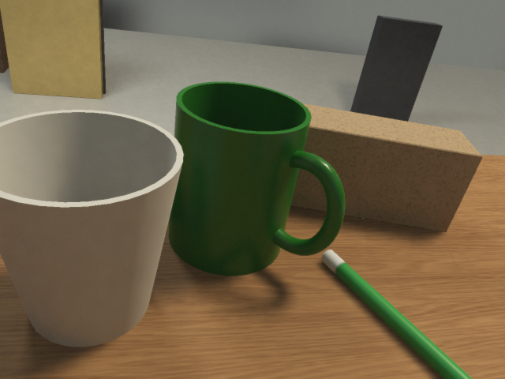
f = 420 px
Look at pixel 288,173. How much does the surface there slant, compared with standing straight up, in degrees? 0
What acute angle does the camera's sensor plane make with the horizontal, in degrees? 59
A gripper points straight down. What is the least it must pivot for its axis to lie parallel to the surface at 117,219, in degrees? 8
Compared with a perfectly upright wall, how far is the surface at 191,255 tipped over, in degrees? 0
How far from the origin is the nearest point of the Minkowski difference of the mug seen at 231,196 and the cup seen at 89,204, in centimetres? 1.5
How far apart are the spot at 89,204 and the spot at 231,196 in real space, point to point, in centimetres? 9.3
